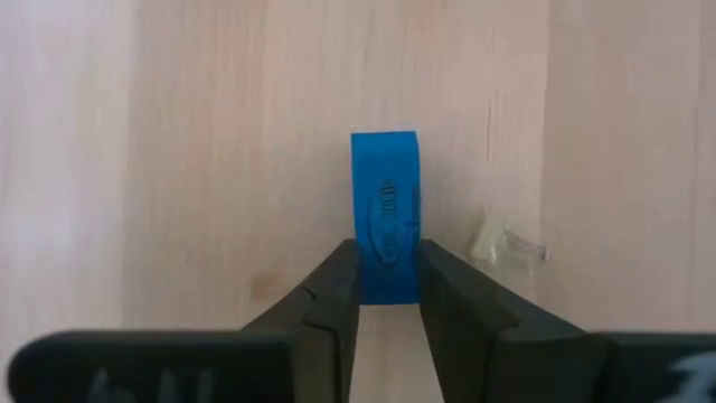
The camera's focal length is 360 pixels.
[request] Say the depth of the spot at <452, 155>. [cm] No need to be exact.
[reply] 12 cm
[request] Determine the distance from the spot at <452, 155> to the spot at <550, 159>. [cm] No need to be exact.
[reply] 3 cm
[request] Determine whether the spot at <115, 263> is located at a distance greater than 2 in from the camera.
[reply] yes
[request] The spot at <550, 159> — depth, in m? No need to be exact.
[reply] 0.12 m
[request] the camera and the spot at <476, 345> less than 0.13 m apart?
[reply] yes
